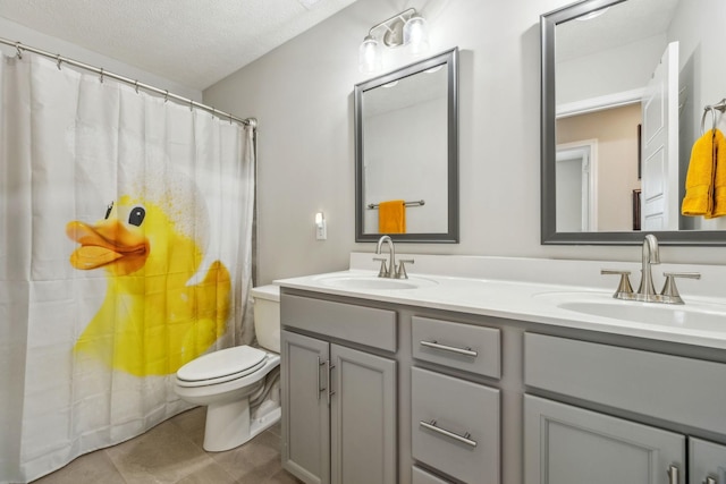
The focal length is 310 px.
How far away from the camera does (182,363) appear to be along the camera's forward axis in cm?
192

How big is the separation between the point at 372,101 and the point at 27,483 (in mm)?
2396

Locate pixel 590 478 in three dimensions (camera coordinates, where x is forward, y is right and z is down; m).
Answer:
(0.69, 0.51, 0.53)

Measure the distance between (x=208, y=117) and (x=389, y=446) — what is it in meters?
2.10

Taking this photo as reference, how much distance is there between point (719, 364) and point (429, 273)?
3.15ft

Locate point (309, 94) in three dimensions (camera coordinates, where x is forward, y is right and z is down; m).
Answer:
(1.95, -0.34, -0.93)

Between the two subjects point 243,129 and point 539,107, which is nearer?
point 539,107

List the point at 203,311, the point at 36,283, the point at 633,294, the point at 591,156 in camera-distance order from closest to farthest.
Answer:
the point at 633,294
the point at 591,156
the point at 36,283
the point at 203,311

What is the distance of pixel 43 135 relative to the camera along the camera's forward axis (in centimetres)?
141

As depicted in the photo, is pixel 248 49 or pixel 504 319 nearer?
pixel 504 319

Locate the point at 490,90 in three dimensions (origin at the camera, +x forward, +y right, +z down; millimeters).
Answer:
(1328, 548, -653)

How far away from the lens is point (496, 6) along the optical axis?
1311mm

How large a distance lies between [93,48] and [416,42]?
2149 millimetres

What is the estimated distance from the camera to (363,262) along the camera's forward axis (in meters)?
1.70

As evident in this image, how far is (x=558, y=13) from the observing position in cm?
117

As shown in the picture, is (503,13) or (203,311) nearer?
(503,13)

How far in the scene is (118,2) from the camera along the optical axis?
1.66 m

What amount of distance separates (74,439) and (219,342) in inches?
31.0

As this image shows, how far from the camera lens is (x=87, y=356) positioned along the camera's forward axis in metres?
1.54

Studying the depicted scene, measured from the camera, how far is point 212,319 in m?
2.08

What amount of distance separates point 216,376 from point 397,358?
3.24ft

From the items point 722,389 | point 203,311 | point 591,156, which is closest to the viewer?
point 722,389

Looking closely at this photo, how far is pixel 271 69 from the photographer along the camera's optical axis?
2.16 meters
